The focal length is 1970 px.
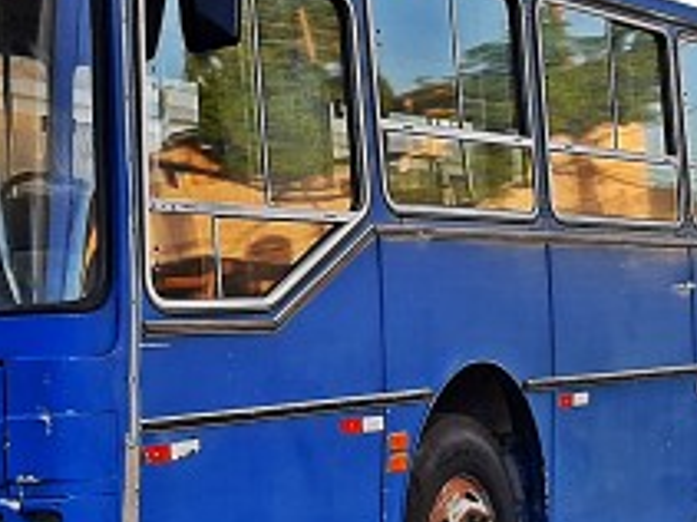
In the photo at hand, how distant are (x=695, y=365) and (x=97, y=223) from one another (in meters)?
4.82

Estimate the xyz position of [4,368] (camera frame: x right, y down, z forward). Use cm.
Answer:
(-101, 32, 575)

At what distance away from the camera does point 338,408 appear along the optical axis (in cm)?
704

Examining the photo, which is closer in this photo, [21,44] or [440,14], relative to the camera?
[21,44]

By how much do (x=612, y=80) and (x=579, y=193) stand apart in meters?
0.78

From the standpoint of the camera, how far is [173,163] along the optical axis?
20.7 feet

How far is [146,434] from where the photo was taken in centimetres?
601

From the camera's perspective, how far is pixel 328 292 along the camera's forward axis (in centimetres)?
706

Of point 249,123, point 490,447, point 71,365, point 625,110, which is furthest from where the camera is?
point 625,110

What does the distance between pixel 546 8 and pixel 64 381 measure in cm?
392

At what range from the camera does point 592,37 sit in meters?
9.35

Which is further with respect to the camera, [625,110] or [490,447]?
[625,110]

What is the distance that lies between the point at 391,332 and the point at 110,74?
1.87 meters

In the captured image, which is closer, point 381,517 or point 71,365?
point 71,365

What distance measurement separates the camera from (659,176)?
9.80m

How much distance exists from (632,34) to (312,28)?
2.95 meters

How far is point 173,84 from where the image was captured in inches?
250

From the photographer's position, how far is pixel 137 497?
19.5 ft

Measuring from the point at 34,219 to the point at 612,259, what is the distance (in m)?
3.95

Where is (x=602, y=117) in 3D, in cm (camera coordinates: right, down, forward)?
(119, -67, 930)

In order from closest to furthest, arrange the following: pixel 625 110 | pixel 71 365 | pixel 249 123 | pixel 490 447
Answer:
pixel 71 365
pixel 249 123
pixel 490 447
pixel 625 110

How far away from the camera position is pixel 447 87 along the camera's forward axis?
8.10m

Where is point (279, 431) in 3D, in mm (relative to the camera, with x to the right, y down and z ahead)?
(-237, 580, 6709)
